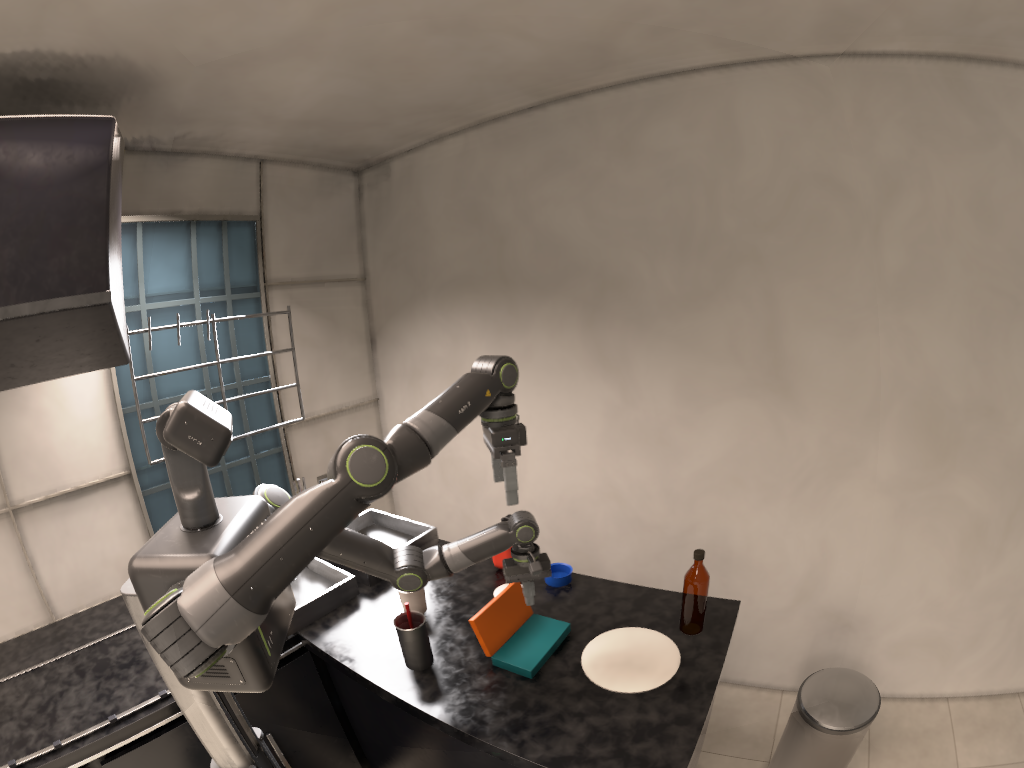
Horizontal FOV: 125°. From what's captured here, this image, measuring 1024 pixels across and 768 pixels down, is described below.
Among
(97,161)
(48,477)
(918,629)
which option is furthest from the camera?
(918,629)

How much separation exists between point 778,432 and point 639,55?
1.47 m

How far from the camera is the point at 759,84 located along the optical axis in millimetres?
1309

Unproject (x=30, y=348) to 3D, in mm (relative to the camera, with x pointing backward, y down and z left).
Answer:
(-761, -93, 1260)

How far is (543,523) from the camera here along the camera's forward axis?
219.6cm

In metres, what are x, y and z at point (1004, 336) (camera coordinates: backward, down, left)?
(-0.987, -0.167, -1.728)

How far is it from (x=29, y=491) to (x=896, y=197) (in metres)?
3.32

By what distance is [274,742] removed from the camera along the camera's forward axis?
1053 millimetres

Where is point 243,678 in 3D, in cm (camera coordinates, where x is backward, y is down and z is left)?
(-55.2, 46.3, 42.2)

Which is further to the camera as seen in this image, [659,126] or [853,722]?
[659,126]

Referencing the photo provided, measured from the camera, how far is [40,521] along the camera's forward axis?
109.2cm

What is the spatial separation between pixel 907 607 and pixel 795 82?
2.10m

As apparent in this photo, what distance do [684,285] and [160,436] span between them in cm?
165.5

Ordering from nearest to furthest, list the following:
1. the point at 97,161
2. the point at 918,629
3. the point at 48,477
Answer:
the point at 97,161
the point at 48,477
the point at 918,629

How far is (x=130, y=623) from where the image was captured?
3.655ft

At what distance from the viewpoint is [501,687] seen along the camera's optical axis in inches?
39.15

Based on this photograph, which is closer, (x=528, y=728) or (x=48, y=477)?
(x=528, y=728)

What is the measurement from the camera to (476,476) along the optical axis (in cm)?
236.7

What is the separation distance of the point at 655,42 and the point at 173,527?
6.105ft

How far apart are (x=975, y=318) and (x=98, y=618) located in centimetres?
331.9

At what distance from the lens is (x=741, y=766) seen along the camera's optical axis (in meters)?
1.29

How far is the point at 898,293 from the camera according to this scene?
121.1 cm
